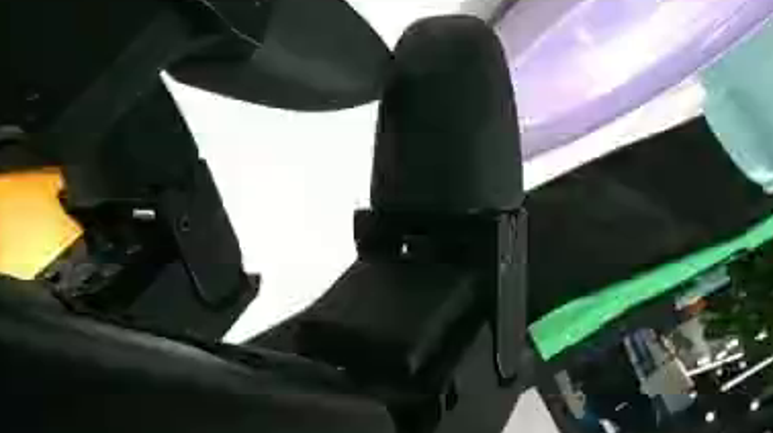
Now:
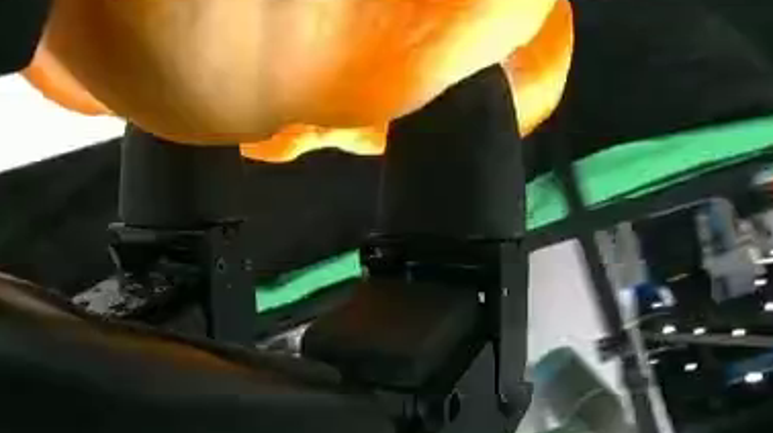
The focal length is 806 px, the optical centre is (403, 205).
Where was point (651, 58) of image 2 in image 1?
[571, 227]
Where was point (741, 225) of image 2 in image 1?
[664, 342]
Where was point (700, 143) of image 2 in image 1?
[625, 291]
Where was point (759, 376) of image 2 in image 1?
out of view
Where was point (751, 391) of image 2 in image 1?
out of view
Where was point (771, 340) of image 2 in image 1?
out of view
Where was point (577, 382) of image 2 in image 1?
out of view
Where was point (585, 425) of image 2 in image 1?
out of view
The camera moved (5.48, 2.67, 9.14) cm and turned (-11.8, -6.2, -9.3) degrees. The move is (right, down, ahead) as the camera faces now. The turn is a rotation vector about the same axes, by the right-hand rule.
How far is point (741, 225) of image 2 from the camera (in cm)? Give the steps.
In image 1: (664, 342)
Lens distortion: small
With the camera's turn undone = (664, 342) rotated by (11.8, 6.2, 9.3) degrees = (745, 226)
Disparity in x = 745 - 741 = 4 px, too small to triangulate
Depth by eye ≈ 457.7 cm
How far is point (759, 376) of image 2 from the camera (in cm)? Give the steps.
In image 1: out of view, so can't triangulate
Depth by eye ≈ 481.2 cm
